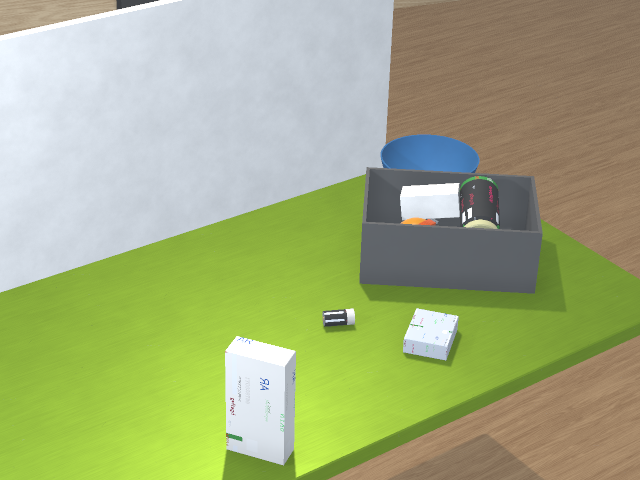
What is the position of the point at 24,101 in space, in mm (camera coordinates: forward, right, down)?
(2295, -508, -238)

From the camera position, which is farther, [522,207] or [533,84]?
[533,84]

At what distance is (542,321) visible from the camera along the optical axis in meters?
2.206

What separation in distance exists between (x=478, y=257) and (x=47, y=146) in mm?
783

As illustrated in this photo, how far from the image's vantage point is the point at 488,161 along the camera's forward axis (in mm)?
4237

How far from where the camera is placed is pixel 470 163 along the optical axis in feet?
8.461

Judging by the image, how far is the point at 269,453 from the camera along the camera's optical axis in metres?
1.881

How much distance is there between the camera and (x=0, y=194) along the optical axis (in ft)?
7.707

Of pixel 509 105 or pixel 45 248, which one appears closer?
pixel 45 248

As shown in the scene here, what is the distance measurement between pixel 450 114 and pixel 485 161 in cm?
34.6

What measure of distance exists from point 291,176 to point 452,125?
1.799 meters

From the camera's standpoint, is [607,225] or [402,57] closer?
[607,225]

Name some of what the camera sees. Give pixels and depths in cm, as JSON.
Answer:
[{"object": "box", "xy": [260, 399], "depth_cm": 183.8}, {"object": "jar", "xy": [479, 203], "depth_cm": 228.4}]

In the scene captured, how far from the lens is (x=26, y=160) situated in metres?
2.350

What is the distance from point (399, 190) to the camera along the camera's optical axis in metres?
2.412

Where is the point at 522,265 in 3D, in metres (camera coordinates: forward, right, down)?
(2.250, 0.341, 0.043)

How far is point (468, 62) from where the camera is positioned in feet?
16.082

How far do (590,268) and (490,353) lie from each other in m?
0.331
